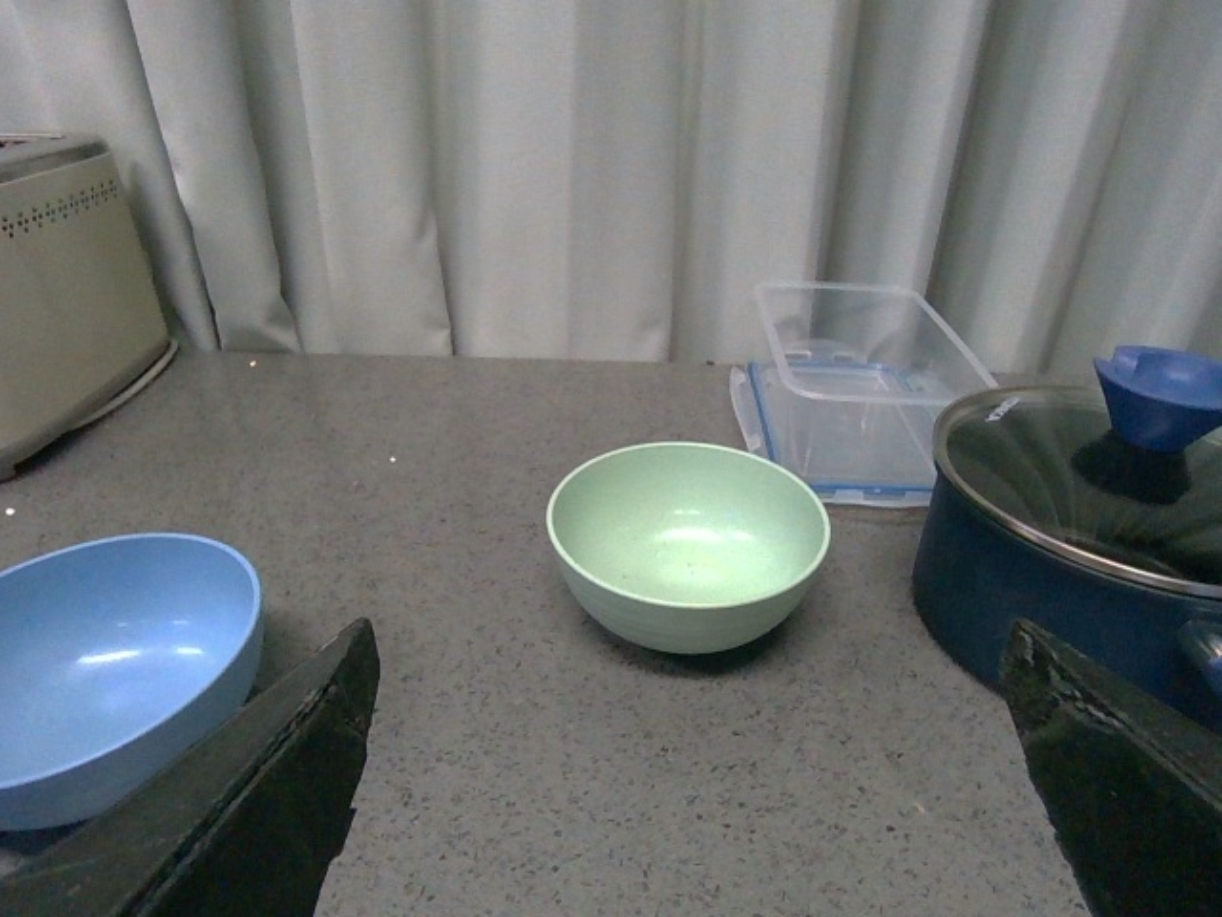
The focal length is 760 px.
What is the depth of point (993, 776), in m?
0.317
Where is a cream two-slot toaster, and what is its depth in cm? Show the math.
Location: (83, 325)
Edges: (86, 136), (86, 421)
Apparent size = 421 − 136 = 285 px
Actual size ≈ 21.7 cm
Depth = focal length × actual size / apparent size = 760 × 21.7 / 285 = 57.9 cm
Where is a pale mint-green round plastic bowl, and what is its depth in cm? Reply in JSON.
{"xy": [690, 545], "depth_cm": 43.4}
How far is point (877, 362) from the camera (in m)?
0.696
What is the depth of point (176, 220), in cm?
63.9
